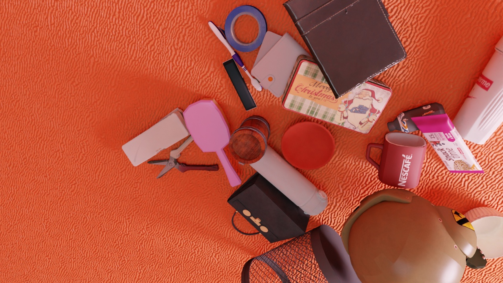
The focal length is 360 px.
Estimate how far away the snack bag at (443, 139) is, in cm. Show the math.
Opposite edges: (411, 117), (483, 172)
Actual size parallel to the image plane ~ 18.3 cm
Size in pixels = sqrt((483 - 411)**2 + (172 - 117)**2) = 91 px
Depth = focal length * actual size / size in pixels = 360 * 18.3 / 91 = 72.4 cm
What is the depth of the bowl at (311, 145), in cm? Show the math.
Opposite edges: (281, 145), (335, 145)
Actual size parallel to the image plane ~ 12.4 cm
Size in pixels = 335 - 281 = 54 px
Depth = focal length * actual size / size in pixels = 360 * 12.4 / 54 = 82.7 cm
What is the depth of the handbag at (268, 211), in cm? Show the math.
Opposite edges: (241, 185), (298, 236)
Actual size parallel to the image plane ~ 20.0 cm
Size in pixels = sqrt((298 - 241)**2 + (236 - 185)**2) = 76 px
Depth = focal length * actual size / size in pixels = 360 * 20.0 / 76 = 94.7 cm
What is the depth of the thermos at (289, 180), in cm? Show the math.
Opposite edges: (262, 157), (323, 210)
Actual size parallel to the image plane ~ 19.6 cm
Size in pixels = sqrt((323 - 262)**2 + (210 - 157)**2) = 81 px
Depth = focal length * actual size / size in pixels = 360 * 19.6 / 81 = 87.1 cm
